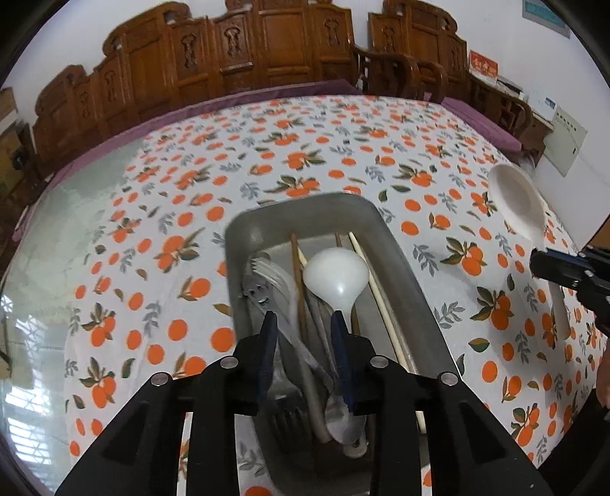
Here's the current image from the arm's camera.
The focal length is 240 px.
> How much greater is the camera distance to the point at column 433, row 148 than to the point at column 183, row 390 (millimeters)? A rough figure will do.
283 millimetres
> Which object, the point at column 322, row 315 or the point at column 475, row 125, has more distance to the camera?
the point at column 475, row 125
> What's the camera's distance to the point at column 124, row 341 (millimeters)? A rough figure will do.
172 millimetres
